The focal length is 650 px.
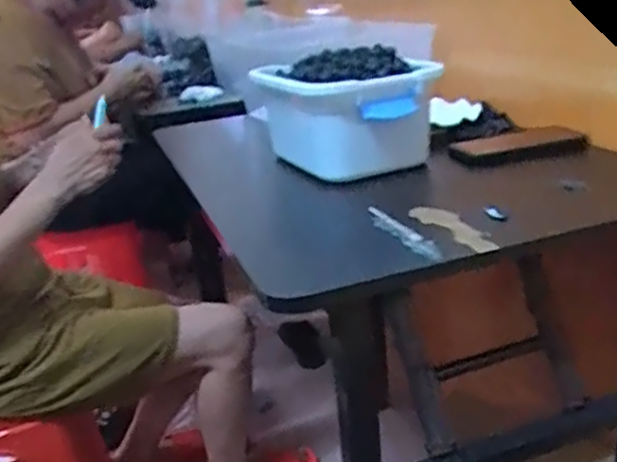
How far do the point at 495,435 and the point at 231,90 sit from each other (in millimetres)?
1182

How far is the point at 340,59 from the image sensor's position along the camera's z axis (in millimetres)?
883

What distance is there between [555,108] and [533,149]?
0.228 metres

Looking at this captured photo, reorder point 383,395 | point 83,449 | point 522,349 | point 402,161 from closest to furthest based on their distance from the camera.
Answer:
point 383,395
point 522,349
point 402,161
point 83,449

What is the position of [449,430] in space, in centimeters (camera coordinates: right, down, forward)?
(14.7, 20.7, 68.0)

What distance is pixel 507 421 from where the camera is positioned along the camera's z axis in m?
0.697

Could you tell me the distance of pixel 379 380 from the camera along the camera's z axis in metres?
0.632

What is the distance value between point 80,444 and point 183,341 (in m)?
0.568

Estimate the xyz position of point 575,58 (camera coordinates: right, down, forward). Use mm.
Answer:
(420, -271, 1025)

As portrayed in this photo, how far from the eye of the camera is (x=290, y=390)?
1.816 m

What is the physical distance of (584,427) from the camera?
0.707m

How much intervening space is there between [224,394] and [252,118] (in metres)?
0.549

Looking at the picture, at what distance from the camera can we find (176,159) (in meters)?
1.318

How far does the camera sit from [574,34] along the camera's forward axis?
101.6cm

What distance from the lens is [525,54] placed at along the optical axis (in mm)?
1053

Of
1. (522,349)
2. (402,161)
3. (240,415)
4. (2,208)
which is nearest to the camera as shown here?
(522,349)

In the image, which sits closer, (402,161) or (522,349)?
(522,349)

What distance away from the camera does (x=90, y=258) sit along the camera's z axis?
6.944 ft

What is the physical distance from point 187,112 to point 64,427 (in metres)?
0.728

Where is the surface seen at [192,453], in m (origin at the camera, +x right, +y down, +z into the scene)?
(-0.258, 0.493, 1.450)

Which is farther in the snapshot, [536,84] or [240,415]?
[240,415]

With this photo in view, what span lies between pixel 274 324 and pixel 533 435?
135.9 centimetres

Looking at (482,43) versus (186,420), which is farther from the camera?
(186,420)
